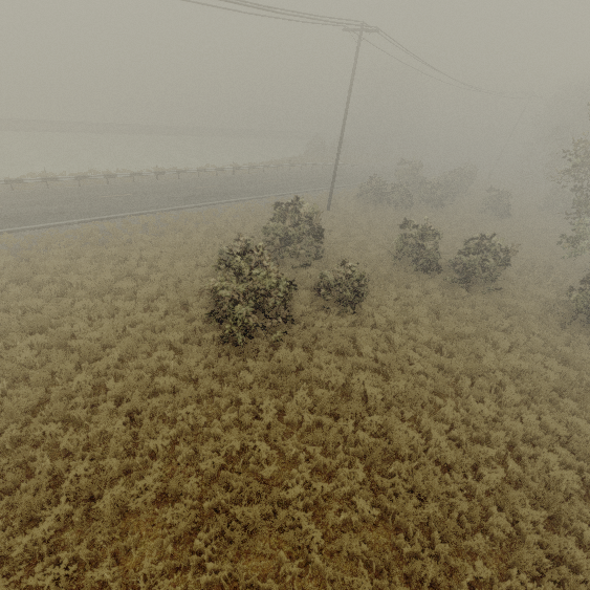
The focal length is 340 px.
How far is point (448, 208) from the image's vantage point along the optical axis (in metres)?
32.7

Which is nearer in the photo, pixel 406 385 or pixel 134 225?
pixel 406 385

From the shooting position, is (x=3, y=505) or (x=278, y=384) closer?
(x=3, y=505)

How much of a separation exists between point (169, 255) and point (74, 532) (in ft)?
39.8

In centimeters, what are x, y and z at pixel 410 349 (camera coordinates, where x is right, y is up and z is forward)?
(433, -204, 1239)

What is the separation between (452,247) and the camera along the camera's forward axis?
72.6 feet

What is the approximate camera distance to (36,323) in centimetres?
1150

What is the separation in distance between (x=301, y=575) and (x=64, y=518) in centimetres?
501

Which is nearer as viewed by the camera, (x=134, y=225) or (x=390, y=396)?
(x=390, y=396)

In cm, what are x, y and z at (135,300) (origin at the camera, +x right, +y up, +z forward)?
(-658, -23, 1409)

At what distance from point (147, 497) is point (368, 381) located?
6.70 meters

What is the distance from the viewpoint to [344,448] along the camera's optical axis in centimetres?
904

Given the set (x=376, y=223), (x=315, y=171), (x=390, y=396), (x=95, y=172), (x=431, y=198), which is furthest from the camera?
(x=315, y=171)

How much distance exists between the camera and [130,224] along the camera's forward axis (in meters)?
19.9

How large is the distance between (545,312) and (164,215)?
75.8 ft

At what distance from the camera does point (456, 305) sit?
53.4 ft

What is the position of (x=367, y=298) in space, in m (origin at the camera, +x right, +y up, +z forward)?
(3.42, -0.16, 15.68)

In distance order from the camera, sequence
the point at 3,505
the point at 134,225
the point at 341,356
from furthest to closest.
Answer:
the point at 134,225
the point at 341,356
the point at 3,505
